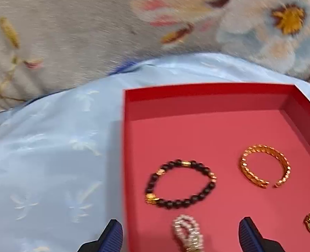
Figure out whether pixel (44,170) or pixel (112,205) is nearer the camera. pixel (112,205)
Which of pixel (300,234) and pixel (190,80) is at the front, depth-wise? pixel (300,234)
Distance from camera to pixel (96,196) minus distance to pixel (268,245): what is it? A rough figure will do. 0.14 meters
the depth at pixel (210,190)? A rough figure will do. 0.19 meters
From pixel (268,245), how far is pixel (190,80)? A rough figure will do. 0.28 meters
Tell me how far it is between pixel (210,190) and pixel (44,170). A rough figure will do. 0.20 meters
how far between pixel (112,205) and pixel (300,234)
A rough figure will do. 0.19 meters
